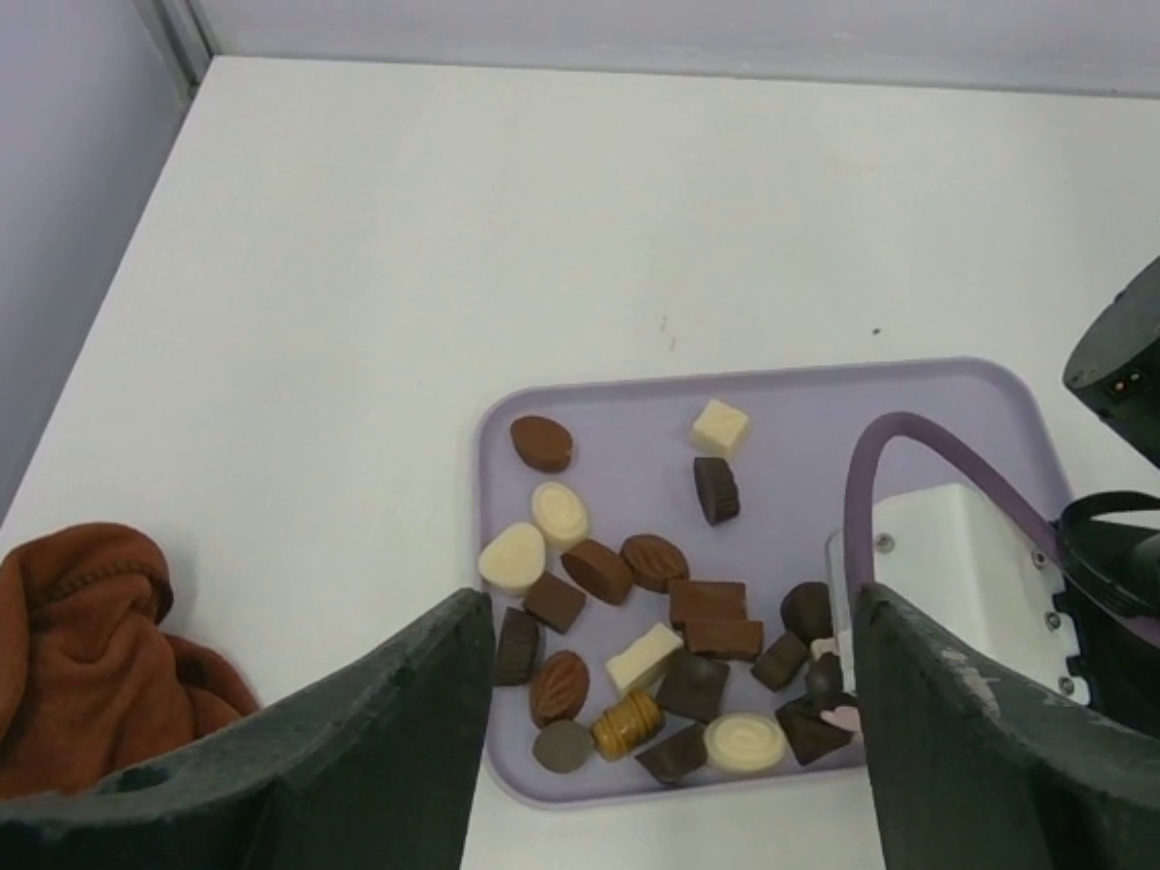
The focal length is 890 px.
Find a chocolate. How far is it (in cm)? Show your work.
Location: (715, 480)
Opposite edges: (707, 457), (725, 522)
Span in the image = √((725 - 707)² + (522 - 457)²) = 67 px
Real span ≈ 3.5 cm
Distance from the camera = focal length · real span / span in the image = 890 · 3.5 / 67 = 46.5 cm
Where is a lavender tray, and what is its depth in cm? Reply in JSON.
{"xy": [811, 409], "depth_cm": 49.0}
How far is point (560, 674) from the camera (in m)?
0.39
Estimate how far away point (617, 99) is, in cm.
62.5
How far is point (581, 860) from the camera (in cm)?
36.7
